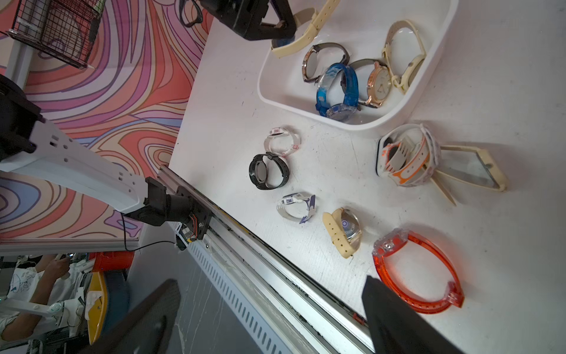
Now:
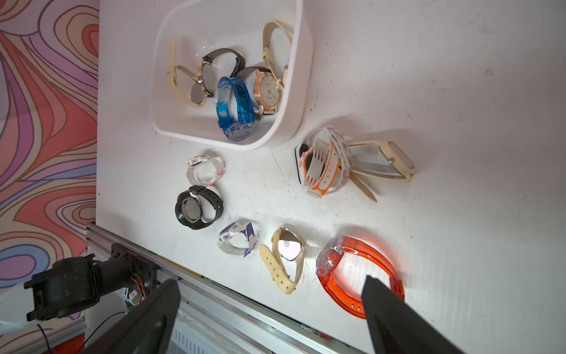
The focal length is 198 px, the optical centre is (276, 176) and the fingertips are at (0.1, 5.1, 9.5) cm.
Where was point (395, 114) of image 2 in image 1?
[501, 129]
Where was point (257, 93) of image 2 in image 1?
[372, 83]
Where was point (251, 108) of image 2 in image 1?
[357, 96]
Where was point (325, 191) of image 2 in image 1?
[405, 180]
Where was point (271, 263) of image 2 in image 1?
[333, 229]
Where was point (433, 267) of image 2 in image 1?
[503, 286]
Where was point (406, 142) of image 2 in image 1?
[504, 158]
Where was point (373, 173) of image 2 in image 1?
[460, 179]
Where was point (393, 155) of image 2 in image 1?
[492, 162]
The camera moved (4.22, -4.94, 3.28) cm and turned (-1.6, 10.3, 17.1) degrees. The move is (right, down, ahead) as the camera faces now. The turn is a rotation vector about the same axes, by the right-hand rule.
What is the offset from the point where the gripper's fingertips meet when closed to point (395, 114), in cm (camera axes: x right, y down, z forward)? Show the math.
Match in image 1: (501, 129)
Lens distortion: small
Corrected for the turn = (501, 129) rotated by (1.6, -10.3, -17.1) degrees = (415, 80)
Parallax in y = 80 − 114 = -34 px
Pixels from centre = 80 − 176 = -96 px
Depth = (focal length × move down − pixels from centre × move ahead) / parallax = (198 × (-4.94) − (-96) × 3.28) / (-34) = (-978.12 − (-314.88)) / (-34) = -663.24 / (-34) = 19.5 cm
Right of the camera ≈ 11.8 cm
Down from the camera ≈ -5.7 cm
From the fingertips = (right, down, depth) − fingertips = (11.8, -5.7, 19.5) − (0.1, 5.1, 9.5) = (11.7, -10.8, 10.0) cm
Is that point where the fingertips would close? no
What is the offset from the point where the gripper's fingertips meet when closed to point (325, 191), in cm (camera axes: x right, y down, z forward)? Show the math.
Match in image 1: (405, 180)
Lens distortion: small
Corrected for the turn = (405, 180) rotated by (1.6, -10.3, -17.1) degrees = (355, 145)
Parallax in y = 145 − 191 = -46 px
Pixels from centre = 145 − 176 = -31 px
Depth = (focal length × move down − pixels from centre × move ahead) / parallax = (198 × (-4.94) − (-31) × 3.28) / (-46) = (-978.12 − (-101.68)) / (-46) = -876.44 / (-46) = 19.1 cm
Right of the camera = (x − centre x) × depth / focal length = (325 − 276) × 19.1 / 198 = 4.7 cm
Down from the camera = (y − centre y) × depth / focal length = (191 − 176) × 19.1 / 198 = 1.4 cm
From the fingertips = (right, down, depth) − fingertips = (4.7, 1.4, 19.1) − (0.1, 5.1, 9.5) = (4.6, -3.7, 9.6) cm
Is that point where the fingertips would close? no
